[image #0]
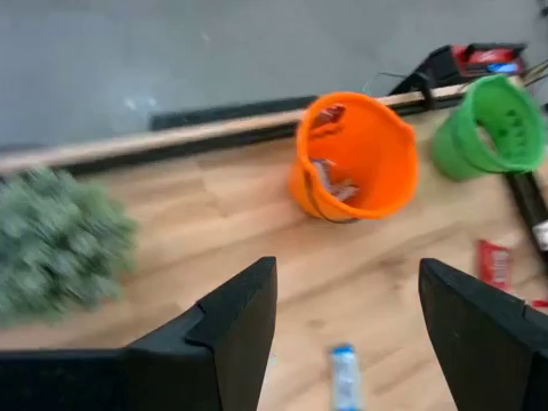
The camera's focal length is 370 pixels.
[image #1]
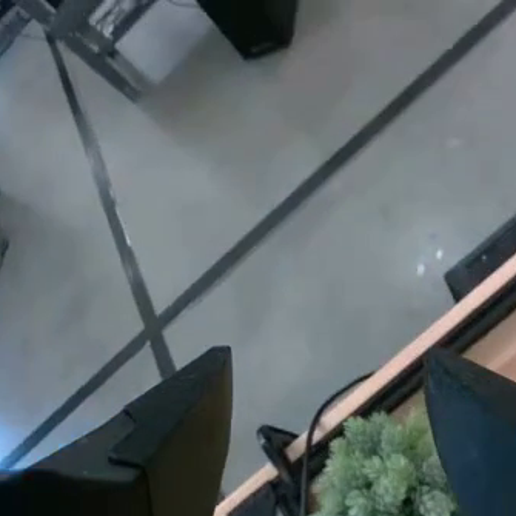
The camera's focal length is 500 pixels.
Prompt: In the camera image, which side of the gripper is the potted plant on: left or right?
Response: right

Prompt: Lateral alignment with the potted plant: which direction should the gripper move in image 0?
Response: left

